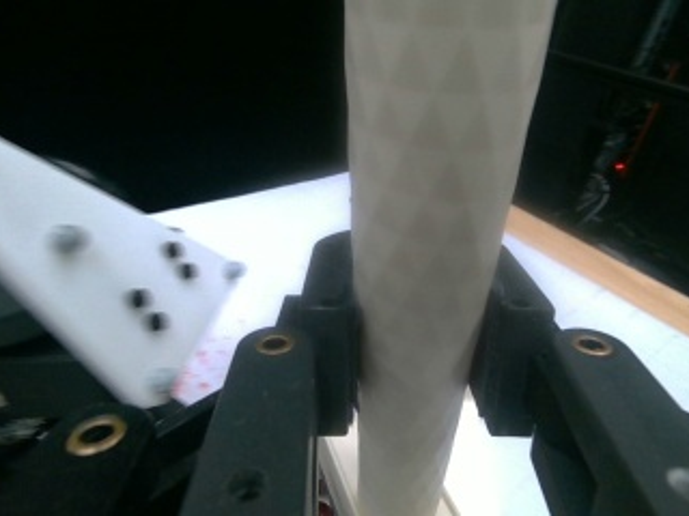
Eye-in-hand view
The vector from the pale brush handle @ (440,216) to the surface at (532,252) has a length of 39.0 cm.
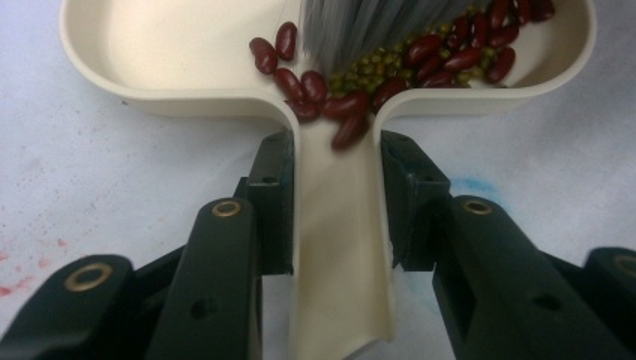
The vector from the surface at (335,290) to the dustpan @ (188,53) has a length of 9.8 cm.
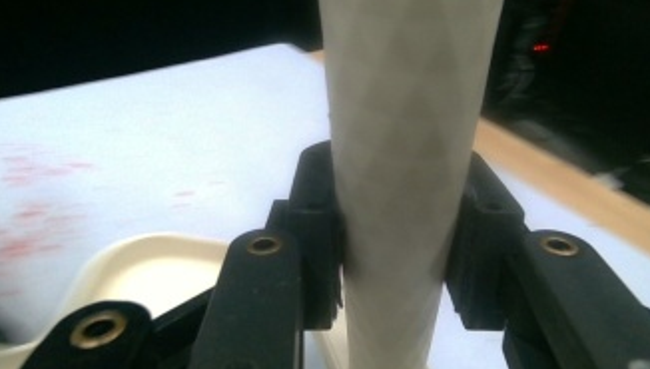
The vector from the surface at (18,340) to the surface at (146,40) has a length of 101.2 cm.
